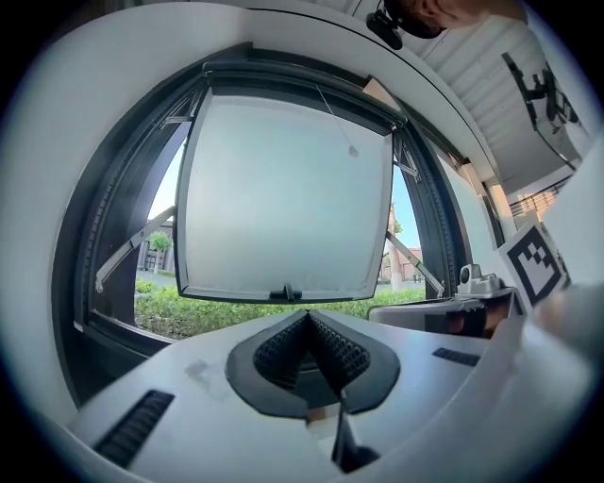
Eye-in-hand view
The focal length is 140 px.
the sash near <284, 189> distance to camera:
46 cm
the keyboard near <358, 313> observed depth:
Not in the image
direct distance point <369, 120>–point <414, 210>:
41 cm
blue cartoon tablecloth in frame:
False
